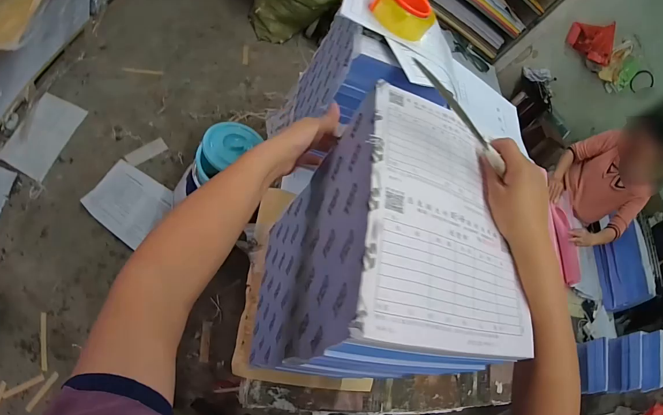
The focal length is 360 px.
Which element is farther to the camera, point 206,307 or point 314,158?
point 206,307

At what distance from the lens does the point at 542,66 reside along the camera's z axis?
6.963ft

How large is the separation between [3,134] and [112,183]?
2.119ft

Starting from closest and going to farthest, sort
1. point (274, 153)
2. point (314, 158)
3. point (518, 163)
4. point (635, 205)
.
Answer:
point (518, 163)
point (274, 153)
point (314, 158)
point (635, 205)

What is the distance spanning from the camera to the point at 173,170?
4.701ft

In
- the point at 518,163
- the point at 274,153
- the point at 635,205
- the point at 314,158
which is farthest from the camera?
the point at 635,205

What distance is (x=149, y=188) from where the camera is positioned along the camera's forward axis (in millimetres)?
1318

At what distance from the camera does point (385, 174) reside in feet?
1.00

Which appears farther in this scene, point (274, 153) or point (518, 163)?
point (274, 153)

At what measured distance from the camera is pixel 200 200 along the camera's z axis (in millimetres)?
335

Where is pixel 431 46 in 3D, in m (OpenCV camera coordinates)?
(0.181, -0.280, 0.561)

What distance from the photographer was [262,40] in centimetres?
203.2

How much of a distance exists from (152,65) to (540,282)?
199.4 centimetres

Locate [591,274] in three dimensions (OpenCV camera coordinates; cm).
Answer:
(121.2, 31.6, 129.1)

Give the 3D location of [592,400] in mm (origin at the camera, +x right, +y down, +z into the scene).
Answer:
(1119, 817, 1022)

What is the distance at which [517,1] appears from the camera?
2.21 meters

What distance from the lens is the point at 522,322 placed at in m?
0.30

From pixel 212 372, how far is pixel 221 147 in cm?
90.2

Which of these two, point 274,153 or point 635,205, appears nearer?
point 274,153

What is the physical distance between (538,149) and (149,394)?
105.52 inches

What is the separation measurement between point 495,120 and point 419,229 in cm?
64.6

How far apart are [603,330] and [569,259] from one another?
1.616 feet

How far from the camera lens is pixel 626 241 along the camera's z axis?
48.56 inches
